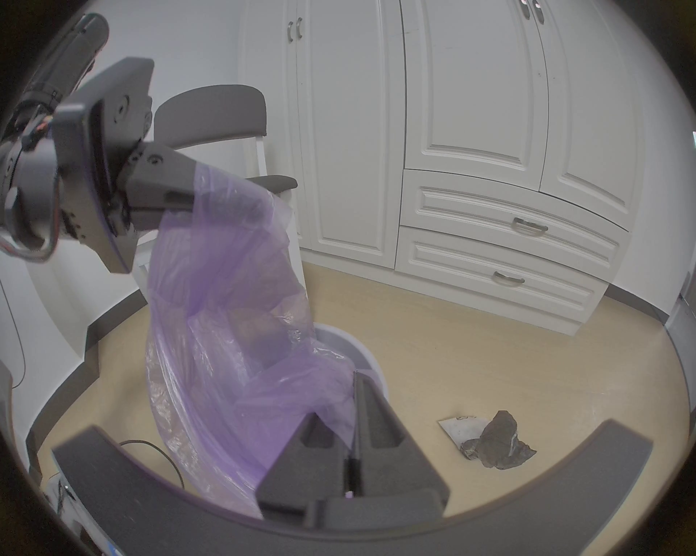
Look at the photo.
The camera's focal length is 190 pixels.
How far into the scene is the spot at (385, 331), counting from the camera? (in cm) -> 57.1cm
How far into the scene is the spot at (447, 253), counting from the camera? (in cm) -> 57.6cm
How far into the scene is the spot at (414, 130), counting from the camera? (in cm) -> 43.5cm
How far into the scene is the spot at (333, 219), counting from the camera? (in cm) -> 73.1cm
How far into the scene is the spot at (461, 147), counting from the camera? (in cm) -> 40.1cm
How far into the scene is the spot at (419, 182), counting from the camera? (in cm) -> 50.7cm
